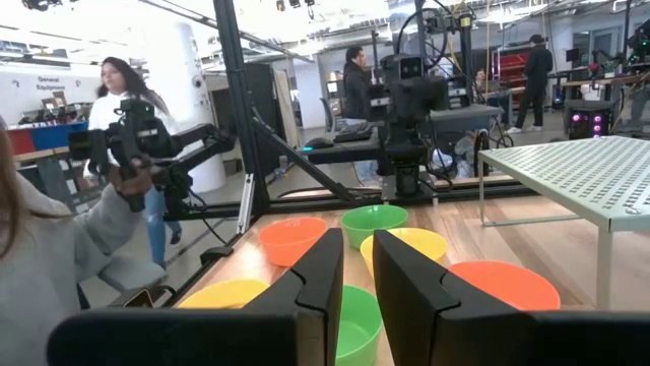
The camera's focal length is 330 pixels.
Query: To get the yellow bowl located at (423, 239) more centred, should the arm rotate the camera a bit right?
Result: yes
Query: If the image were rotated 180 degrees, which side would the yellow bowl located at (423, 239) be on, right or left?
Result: left
